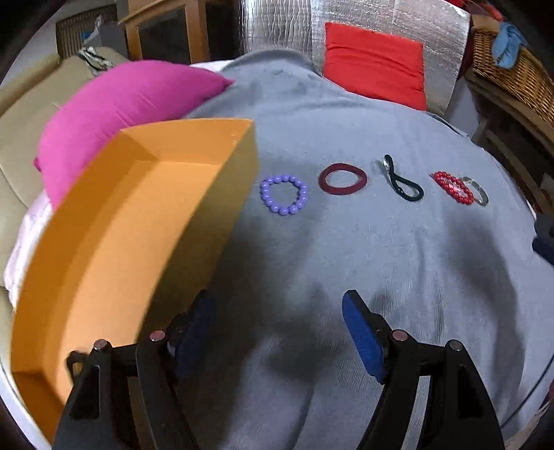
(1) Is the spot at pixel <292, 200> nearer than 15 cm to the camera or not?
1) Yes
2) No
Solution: 2
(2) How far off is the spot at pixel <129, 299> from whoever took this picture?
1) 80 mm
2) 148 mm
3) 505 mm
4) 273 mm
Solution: 2
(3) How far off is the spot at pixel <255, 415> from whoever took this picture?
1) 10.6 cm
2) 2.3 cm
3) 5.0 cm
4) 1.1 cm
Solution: 1
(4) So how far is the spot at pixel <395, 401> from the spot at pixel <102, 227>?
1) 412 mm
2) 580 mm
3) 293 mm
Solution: 3
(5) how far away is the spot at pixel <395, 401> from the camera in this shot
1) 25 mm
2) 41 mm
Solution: 2
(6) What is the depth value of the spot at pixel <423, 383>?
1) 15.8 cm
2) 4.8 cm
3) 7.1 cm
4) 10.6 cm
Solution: 4
